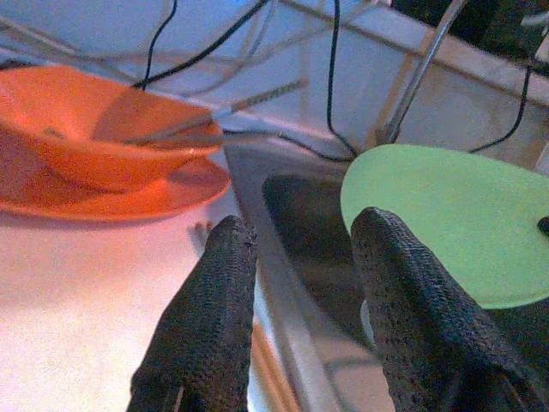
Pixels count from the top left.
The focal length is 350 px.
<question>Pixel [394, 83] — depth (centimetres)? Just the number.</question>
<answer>54.9</answer>
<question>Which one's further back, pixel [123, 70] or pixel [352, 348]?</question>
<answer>pixel [123, 70]</answer>
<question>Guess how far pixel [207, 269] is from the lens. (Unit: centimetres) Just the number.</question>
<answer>7.4</answer>
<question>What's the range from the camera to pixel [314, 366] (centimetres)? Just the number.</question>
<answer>19.8</answer>
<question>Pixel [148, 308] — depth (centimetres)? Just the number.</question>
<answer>19.7</answer>
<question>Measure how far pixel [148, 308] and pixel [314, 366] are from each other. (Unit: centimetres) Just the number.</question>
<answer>10.0</answer>
